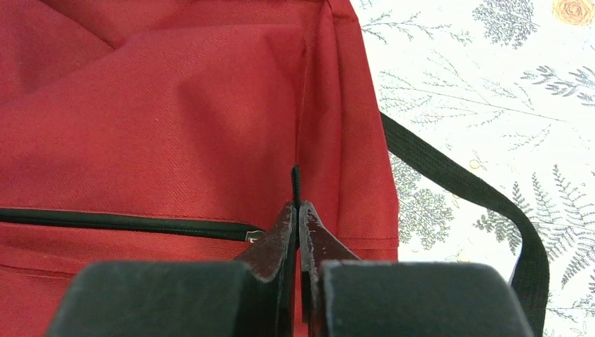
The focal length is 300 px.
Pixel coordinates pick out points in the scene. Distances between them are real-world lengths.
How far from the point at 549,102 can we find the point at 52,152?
368 millimetres

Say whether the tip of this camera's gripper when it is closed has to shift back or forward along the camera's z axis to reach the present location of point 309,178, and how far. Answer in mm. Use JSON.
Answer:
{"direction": "forward", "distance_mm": 60}

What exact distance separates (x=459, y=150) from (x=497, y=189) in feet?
0.15

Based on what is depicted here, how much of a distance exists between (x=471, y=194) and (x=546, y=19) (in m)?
0.18

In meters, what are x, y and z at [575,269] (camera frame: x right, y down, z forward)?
(0.223, 0.079, 0.244)

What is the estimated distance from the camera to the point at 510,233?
251mm

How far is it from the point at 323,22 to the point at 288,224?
0.18 metres

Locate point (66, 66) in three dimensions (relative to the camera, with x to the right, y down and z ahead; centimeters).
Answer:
(-16.2, -7.3, 20.8)

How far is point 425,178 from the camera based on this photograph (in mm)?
263

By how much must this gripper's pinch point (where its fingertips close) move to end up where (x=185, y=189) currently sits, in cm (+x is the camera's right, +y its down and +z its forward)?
(-5.6, -1.0, 0.2)

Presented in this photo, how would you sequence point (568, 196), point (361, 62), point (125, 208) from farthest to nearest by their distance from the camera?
point (568, 196) → point (361, 62) → point (125, 208)

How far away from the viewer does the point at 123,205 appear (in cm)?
14.8

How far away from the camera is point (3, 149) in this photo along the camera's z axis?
152 millimetres

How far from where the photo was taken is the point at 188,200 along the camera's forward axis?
15.0 cm

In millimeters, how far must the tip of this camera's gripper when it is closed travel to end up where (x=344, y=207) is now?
65

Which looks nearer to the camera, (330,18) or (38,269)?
(38,269)

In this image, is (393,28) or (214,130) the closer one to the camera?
(214,130)

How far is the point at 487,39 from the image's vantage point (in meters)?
0.28

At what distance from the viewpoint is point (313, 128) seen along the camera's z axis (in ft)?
0.70

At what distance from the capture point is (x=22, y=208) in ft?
0.48

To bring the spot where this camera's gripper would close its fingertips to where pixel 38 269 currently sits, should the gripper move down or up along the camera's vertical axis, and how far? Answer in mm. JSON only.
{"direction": "down", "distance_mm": 39}

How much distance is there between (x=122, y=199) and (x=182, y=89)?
6.4 centimetres

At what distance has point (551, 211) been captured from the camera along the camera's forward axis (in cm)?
25.2

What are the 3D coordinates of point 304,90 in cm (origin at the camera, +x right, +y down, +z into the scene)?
(0.3, -5.9, 22.0)

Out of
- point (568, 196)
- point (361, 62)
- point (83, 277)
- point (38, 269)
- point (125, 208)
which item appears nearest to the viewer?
point (83, 277)

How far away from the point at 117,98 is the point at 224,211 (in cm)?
8.4

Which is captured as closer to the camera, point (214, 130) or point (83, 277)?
point (83, 277)
